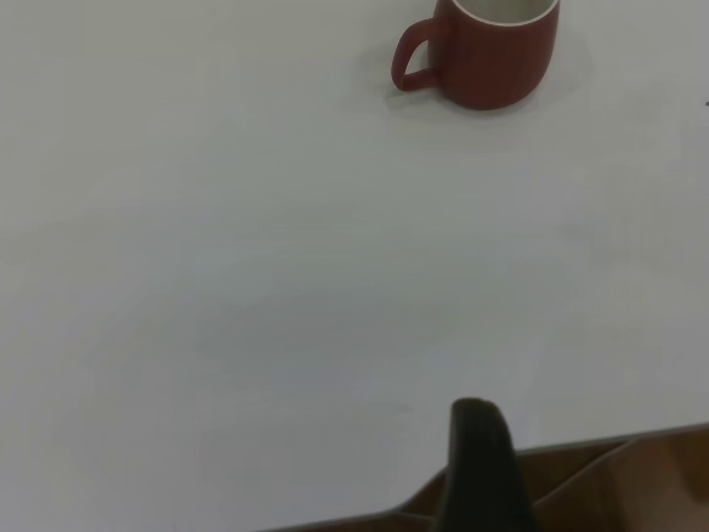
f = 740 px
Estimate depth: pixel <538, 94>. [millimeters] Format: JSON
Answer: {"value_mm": 586}
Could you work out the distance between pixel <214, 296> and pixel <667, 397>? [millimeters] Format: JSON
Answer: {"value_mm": 302}
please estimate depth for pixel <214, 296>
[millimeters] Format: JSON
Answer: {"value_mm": 505}
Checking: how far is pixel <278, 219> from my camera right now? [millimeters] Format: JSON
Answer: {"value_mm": 534}
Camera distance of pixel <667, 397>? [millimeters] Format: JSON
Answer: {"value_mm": 473}
